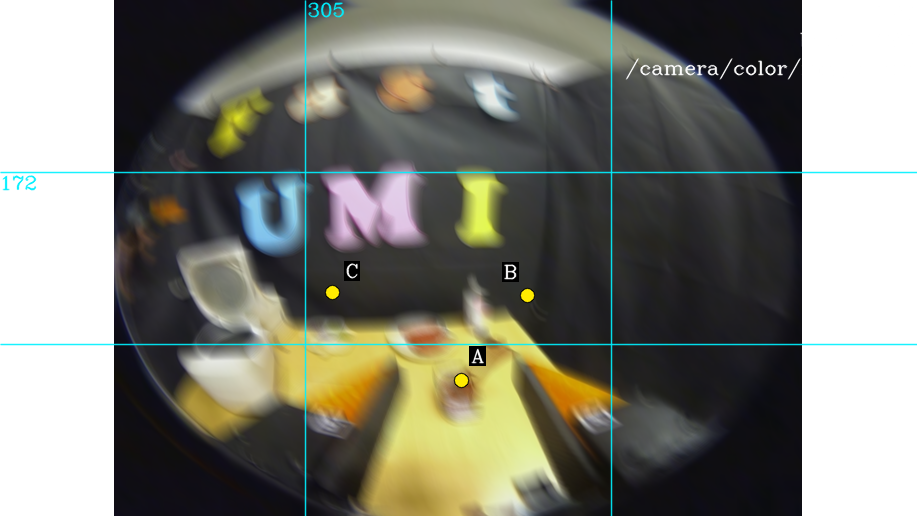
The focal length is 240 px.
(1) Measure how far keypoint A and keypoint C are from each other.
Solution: The Euclidean distance from keypoint A to keypoint C measures 0.680 metres.
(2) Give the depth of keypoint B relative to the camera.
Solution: Measured from the camera, keypoint B is 1.077 metres away.
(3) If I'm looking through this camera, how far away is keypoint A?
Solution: The camera is separated from keypoint A by 0.402 metres.
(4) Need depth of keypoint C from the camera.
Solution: The camera's distance to keypoint C comes out to 0.828 metres.
